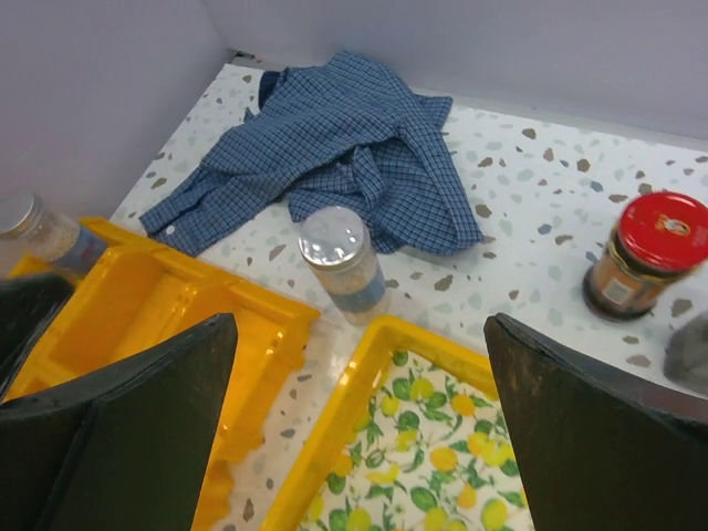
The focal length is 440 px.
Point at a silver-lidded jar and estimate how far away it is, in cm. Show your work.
Pixel: (335, 240)
Endpoints: (318, 280), (373, 249)
Apparent span = sqrt((373 - 318)**2 + (280 - 249)**2) = 63 px
Physical span ~ 5.4 cm
Distance from the camera = focal length * physical span / apparent span = 440 * 5.4 / 63 = 37.7 cm
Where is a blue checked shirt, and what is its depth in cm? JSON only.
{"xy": [343, 135], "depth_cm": 52.7}
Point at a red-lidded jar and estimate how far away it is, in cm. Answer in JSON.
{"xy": [657, 246], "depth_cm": 31.3}
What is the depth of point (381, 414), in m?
0.415
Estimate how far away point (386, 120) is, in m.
0.516
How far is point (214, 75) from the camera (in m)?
0.741
